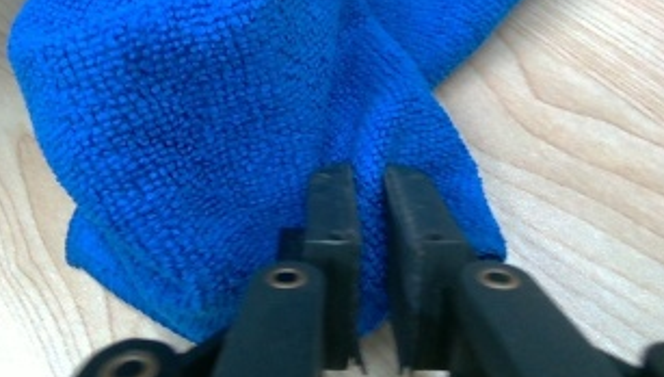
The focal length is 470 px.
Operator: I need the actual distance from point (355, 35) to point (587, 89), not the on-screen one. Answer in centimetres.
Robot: The distance is about 7.6 cm.
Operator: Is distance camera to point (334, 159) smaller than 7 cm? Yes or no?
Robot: No.
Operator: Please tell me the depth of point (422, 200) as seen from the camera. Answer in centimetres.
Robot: Around 8.4 cm.
